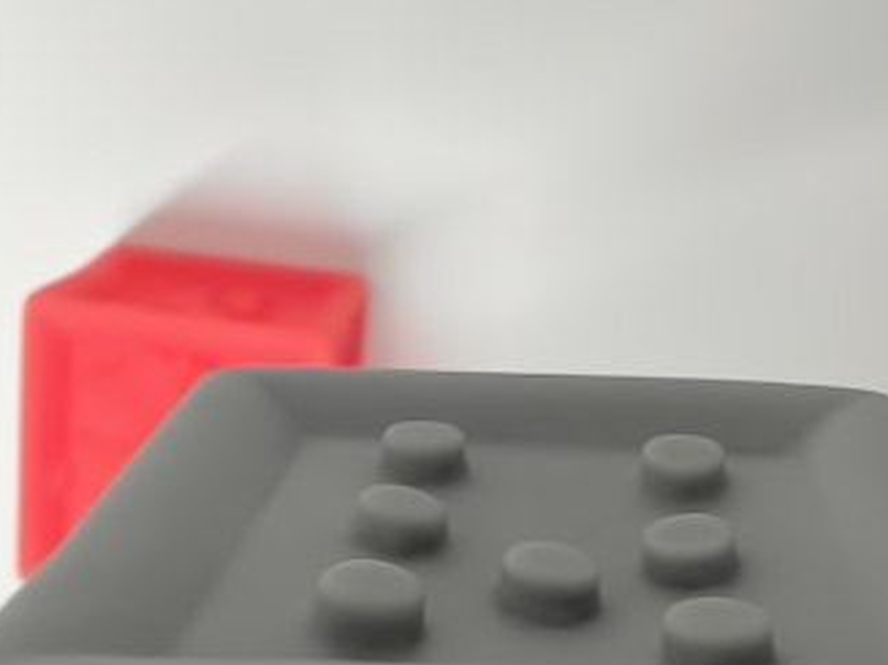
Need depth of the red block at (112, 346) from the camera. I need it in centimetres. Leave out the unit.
24.5
